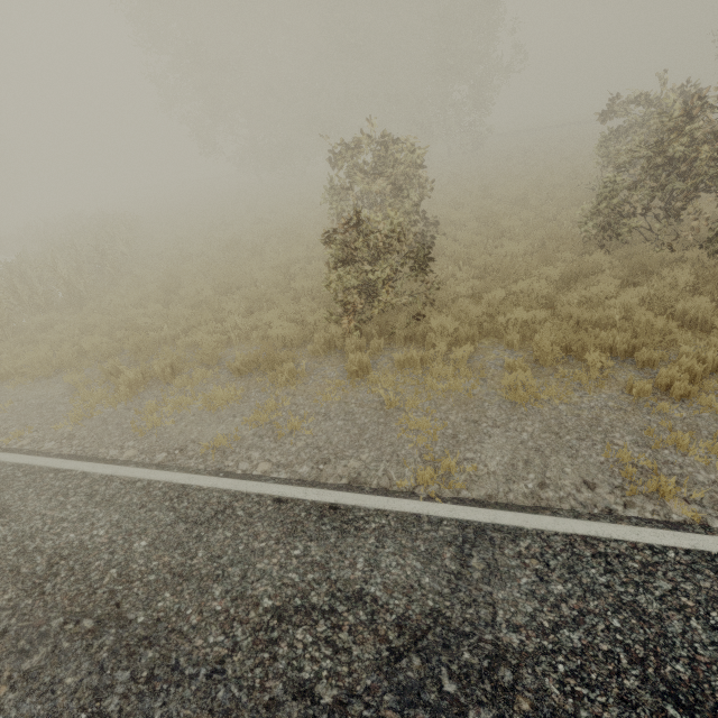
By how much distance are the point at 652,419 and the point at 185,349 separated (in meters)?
8.81

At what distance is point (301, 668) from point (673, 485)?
12.6 ft

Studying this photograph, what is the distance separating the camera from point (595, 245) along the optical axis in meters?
9.16

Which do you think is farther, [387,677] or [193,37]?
[193,37]

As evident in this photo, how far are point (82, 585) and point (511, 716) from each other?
13.2 ft

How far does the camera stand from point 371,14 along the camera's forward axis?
24734 mm

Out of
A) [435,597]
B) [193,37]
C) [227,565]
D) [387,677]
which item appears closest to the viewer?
[387,677]

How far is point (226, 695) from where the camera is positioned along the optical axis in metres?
2.72

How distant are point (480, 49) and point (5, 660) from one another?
3359cm

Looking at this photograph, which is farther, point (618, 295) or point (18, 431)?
point (618, 295)

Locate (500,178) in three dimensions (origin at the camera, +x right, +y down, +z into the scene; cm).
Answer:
(723, -917, 1828)

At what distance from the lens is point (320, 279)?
32.2 feet

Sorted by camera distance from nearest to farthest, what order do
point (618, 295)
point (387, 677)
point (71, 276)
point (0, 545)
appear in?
point (387, 677) < point (0, 545) < point (618, 295) < point (71, 276)

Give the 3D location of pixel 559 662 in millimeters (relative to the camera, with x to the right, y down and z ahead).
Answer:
(1457, 2207, 2611)

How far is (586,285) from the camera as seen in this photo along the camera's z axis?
24.2ft

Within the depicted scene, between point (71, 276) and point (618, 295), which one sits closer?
point (618, 295)

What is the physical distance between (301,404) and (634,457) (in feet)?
14.9

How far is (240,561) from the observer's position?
3.63 metres

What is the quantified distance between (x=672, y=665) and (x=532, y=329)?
521 centimetres

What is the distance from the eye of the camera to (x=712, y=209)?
31.8 feet

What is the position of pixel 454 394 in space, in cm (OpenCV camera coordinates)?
(149, 55, 559)

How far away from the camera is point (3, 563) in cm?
401

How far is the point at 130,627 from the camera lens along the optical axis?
3.24m
